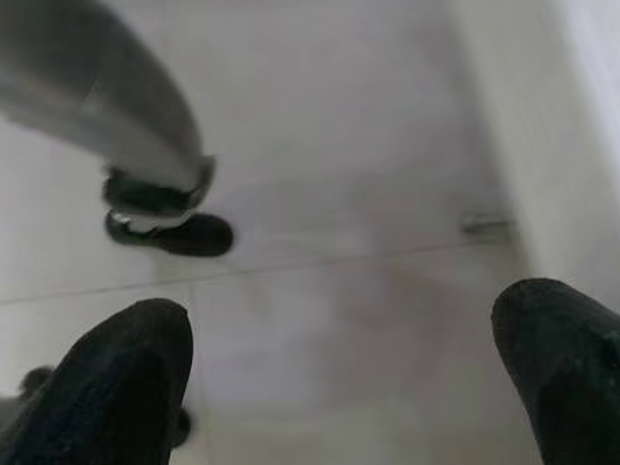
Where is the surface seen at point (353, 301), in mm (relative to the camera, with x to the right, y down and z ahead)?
(64, 102, 822)

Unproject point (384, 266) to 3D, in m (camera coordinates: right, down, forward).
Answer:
(0.112, 0.052, 0.836)

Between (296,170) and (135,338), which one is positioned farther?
(296,170)

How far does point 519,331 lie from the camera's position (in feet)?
0.30

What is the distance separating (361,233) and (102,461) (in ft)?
2.57

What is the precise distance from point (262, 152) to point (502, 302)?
76.2 centimetres

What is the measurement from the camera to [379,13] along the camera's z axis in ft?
2.99

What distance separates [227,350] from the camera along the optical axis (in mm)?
775

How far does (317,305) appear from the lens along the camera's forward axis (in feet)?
2.67

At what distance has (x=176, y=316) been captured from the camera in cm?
9.3

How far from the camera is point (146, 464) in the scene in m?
0.07

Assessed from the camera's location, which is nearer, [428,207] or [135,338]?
[135,338]

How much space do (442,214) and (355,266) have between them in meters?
0.16

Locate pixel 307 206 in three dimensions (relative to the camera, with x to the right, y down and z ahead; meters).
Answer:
(-0.003, -0.039, 0.838)

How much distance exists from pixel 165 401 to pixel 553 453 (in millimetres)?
57

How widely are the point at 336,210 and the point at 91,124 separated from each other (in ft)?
1.77

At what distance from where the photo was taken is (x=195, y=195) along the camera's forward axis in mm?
504

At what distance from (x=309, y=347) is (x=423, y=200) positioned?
0.928 ft

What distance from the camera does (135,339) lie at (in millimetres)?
78

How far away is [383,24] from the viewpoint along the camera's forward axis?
0.91 metres
